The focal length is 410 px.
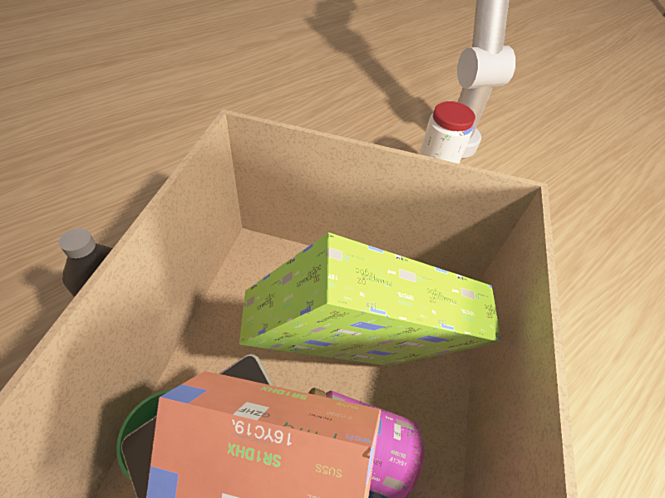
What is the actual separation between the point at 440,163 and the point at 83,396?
43.6 cm

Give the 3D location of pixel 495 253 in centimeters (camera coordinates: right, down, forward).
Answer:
(22.7, 0.6, 56.8)

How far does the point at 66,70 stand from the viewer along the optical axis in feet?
3.036

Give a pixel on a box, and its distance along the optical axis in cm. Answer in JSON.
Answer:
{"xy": [366, 306], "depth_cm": 32.1}

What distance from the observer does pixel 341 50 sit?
3.561 ft

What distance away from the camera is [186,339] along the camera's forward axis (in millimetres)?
549

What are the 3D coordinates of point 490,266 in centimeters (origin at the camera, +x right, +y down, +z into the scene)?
(22.6, 2.4, 58.8)

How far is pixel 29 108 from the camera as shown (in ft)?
2.731

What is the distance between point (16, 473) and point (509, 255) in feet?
1.749

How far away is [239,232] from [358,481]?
0.474 m

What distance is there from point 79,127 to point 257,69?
41.7 cm

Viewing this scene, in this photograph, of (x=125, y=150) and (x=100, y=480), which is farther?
(x=125, y=150)

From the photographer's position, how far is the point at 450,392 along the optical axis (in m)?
0.533

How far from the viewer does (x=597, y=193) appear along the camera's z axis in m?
0.806

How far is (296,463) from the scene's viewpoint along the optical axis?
27.3 cm

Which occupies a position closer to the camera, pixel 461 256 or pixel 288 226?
pixel 461 256

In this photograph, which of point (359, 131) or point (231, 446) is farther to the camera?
point (359, 131)

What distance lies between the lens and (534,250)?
440 millimetres

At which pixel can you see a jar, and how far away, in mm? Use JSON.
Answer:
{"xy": [448, 131], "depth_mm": 668}
